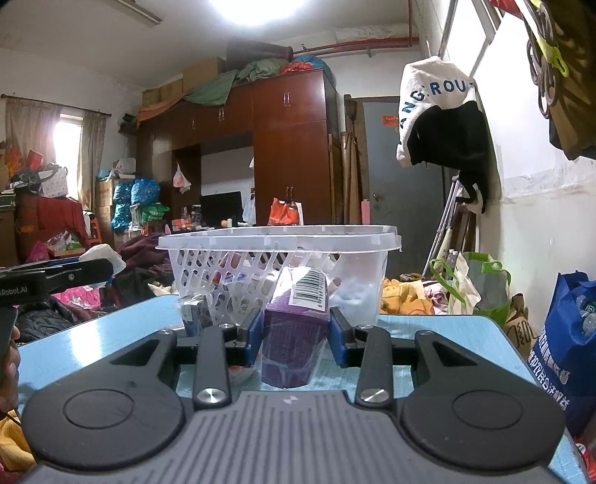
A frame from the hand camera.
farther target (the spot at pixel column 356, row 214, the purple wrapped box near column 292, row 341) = The spot at pixel column 356, row 214.
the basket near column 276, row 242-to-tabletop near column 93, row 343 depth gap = 4 cm.
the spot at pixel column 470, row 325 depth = 30 cm.
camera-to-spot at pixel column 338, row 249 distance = 23 cm.
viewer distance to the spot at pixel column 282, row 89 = 249 cm.
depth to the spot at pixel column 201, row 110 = 284 cm.
